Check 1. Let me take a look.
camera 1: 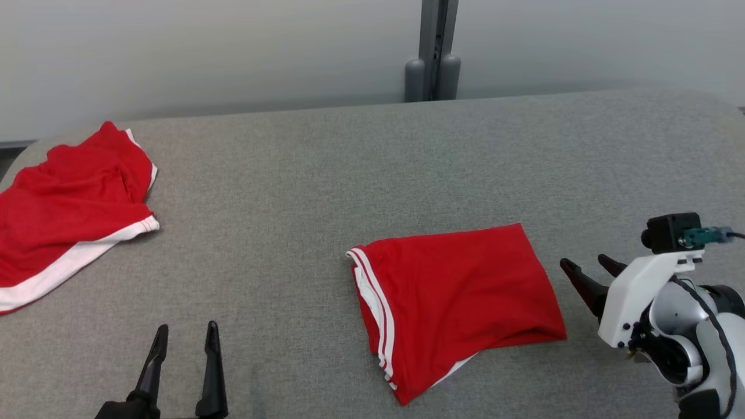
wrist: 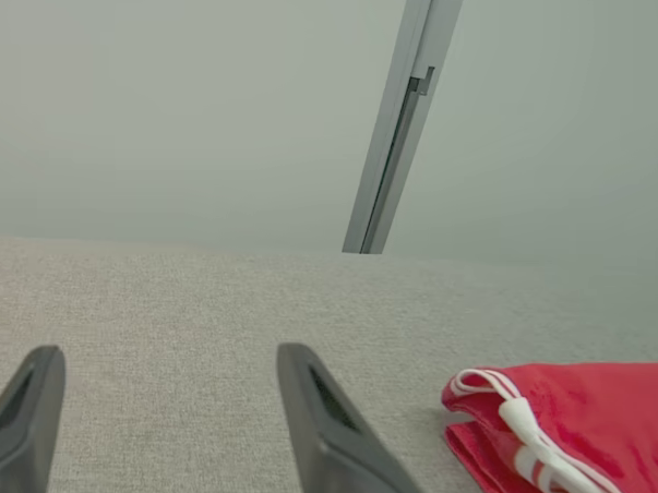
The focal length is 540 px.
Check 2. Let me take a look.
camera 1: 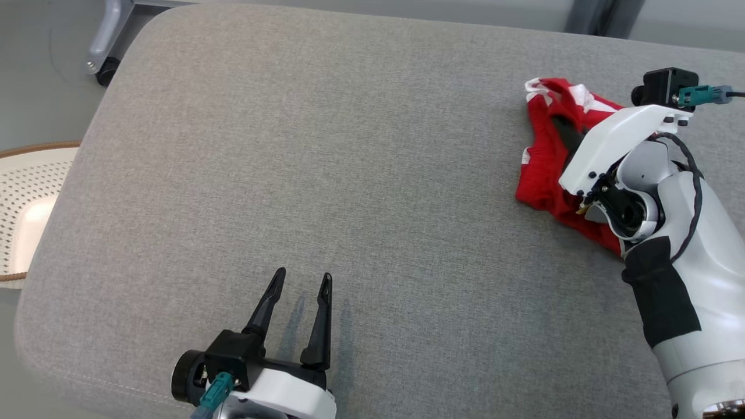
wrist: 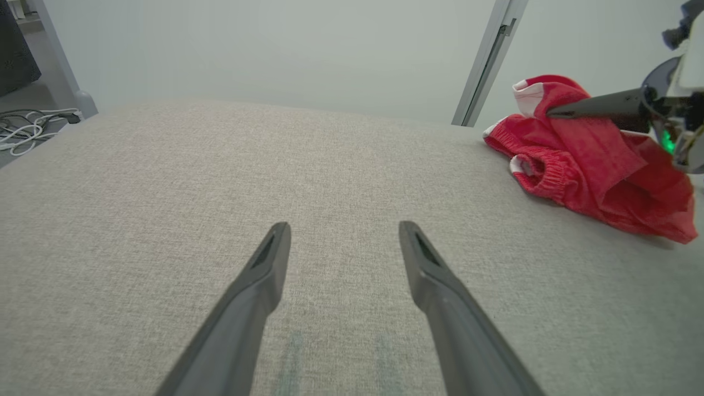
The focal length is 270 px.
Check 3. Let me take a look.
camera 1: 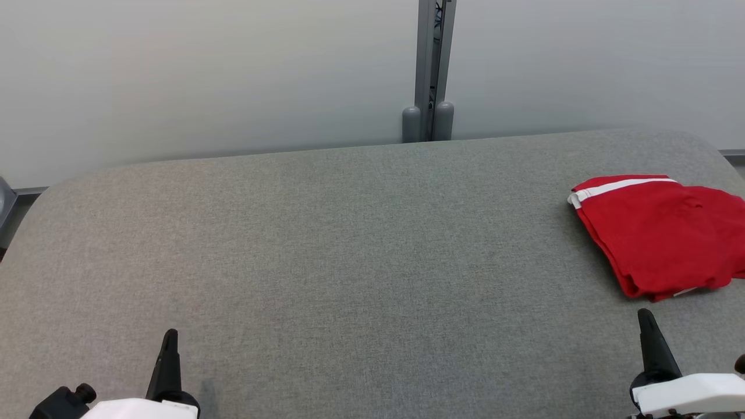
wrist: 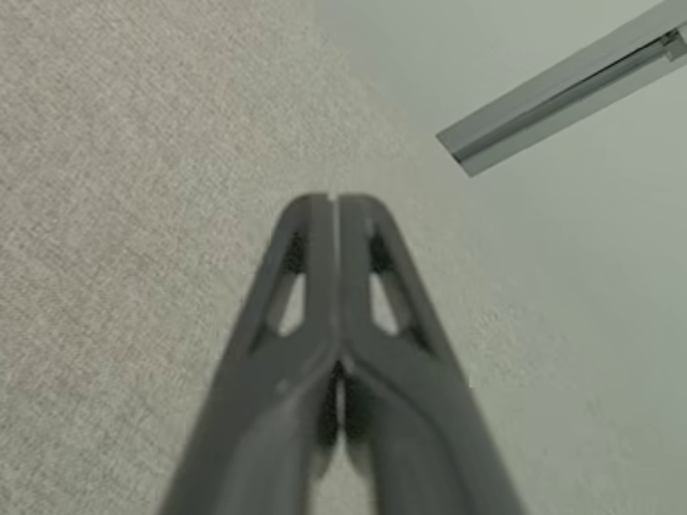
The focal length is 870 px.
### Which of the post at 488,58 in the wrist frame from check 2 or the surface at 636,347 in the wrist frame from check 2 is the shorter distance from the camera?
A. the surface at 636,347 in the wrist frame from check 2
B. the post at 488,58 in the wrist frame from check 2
A.

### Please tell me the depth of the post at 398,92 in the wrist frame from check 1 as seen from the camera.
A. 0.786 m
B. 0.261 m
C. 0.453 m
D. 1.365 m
A.

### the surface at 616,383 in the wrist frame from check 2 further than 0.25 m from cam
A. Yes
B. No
B.

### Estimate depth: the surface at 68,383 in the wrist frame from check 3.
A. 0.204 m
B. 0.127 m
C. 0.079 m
A.

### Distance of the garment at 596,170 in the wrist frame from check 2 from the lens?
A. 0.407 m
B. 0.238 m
B.

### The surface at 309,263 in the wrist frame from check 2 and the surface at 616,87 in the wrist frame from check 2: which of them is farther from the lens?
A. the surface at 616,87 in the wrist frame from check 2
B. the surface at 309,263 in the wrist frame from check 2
A.

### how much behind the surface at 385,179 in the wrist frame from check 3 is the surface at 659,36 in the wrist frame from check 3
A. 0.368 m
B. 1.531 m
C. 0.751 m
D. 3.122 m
A.

